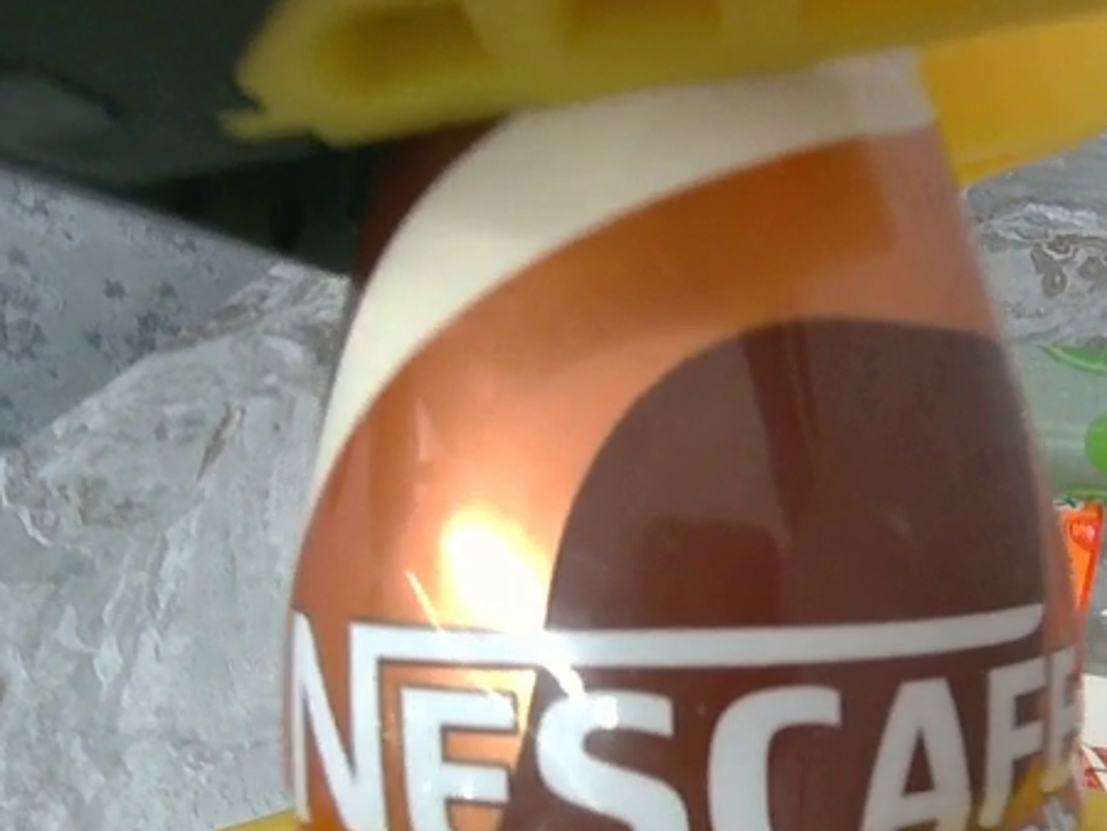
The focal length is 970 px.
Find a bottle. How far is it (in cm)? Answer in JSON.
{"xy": [684, 674], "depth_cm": 5.7}
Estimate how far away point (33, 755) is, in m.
0.380
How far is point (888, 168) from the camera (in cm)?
6.4
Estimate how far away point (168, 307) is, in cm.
61.0
